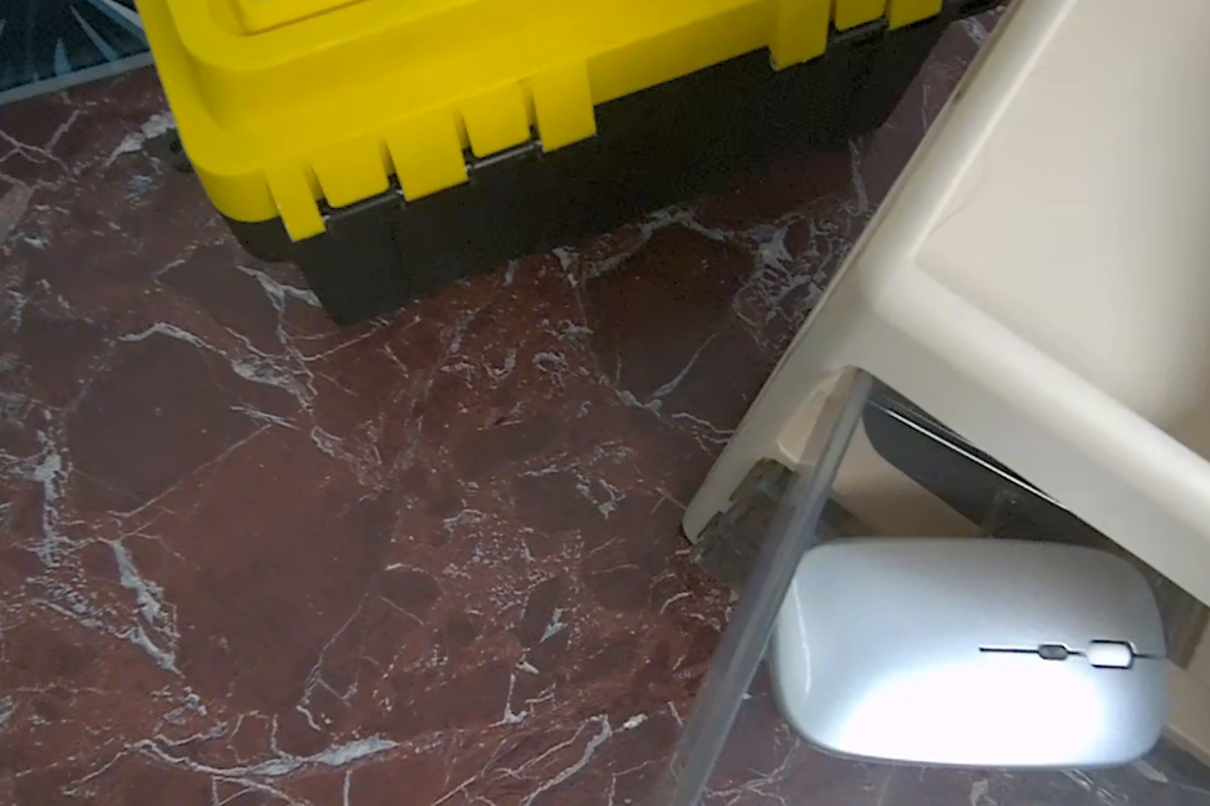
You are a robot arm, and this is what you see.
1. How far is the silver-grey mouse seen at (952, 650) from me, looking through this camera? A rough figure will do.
22 cm
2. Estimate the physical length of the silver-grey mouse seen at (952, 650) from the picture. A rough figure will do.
10 cm
